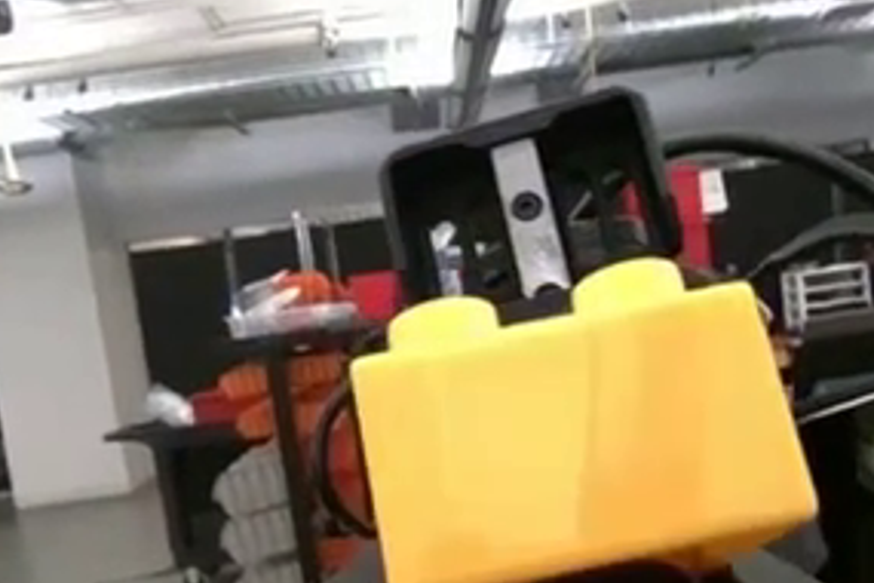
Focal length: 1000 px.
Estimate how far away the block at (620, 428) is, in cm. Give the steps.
Physical span: about 3.6 cm
Edges: (368, 492), (782, 388)
Apparent span = sqrt((782 - 368)^2 + (492 - 388)^2) = 427 px
Depth = focal length * physical span / apparent span = 1000 * 3.6 / 427 = 8.4 cm
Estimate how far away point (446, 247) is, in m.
0.215
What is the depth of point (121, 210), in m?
5.187
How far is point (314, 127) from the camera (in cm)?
514.0
